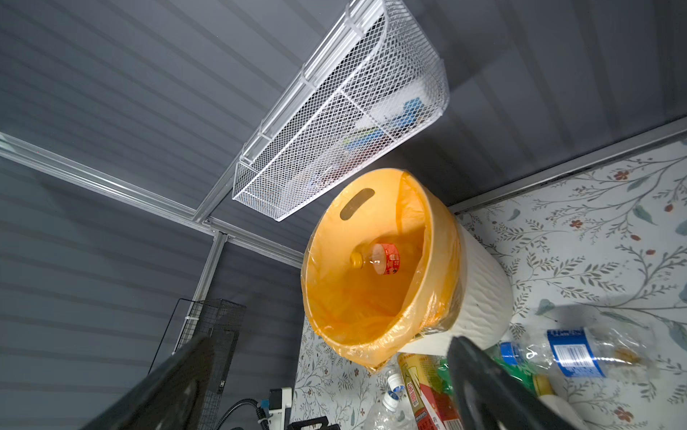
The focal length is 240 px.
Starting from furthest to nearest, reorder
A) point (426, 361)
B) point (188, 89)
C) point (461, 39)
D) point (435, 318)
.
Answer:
point (426, 361), point (188, 89), point (461, 39), point (435, 318)

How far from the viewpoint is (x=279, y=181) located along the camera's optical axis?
45.0 cm

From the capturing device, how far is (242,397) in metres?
0.76

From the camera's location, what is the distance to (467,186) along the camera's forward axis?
0.59 metres

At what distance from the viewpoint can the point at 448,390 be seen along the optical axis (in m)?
0.45

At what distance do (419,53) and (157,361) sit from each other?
2.898 ft

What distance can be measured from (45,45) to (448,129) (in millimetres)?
689

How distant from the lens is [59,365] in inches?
20.77

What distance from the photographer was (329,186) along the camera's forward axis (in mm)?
399

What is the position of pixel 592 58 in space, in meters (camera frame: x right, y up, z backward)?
(0.332, 0.196, -0.341)

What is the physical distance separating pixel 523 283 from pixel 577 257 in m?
0.09

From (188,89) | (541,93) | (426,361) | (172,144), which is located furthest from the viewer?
(172,144)

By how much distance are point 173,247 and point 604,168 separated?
3.413 feet

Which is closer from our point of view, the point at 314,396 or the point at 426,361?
the point at 426,361

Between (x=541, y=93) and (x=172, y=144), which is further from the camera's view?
(x=172, y=144)

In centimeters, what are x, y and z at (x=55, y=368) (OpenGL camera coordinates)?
(-65.4, -32.7, -52.2)

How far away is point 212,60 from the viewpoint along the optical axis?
0.37m

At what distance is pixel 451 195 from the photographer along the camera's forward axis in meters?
0.62

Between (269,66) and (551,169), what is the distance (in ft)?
1.84

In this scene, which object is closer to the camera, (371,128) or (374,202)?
(371,128)

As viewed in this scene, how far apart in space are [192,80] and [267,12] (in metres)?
0.18

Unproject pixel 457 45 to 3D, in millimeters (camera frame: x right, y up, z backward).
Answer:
(154, 216, -335)

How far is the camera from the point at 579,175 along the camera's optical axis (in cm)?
45.6
